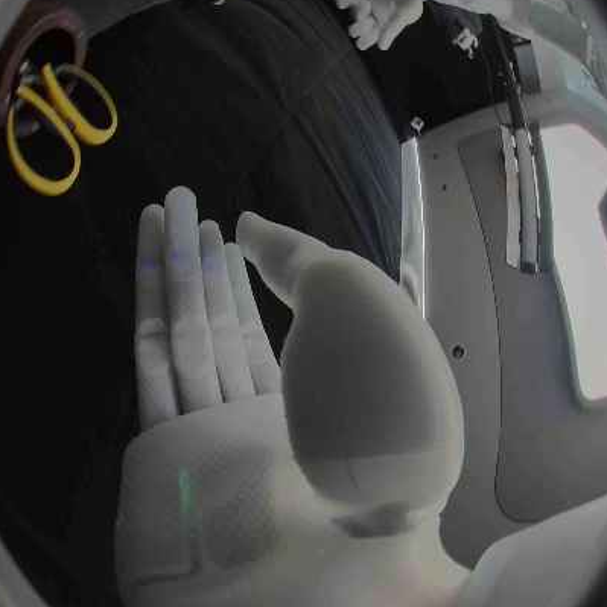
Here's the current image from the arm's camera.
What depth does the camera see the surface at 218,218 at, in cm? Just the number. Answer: 53.2
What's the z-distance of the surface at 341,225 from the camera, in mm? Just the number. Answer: 1021
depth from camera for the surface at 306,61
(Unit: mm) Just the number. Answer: 887
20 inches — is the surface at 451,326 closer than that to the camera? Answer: No.
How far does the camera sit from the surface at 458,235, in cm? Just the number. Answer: 138.3
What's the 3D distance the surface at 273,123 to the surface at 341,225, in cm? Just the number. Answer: 52.2
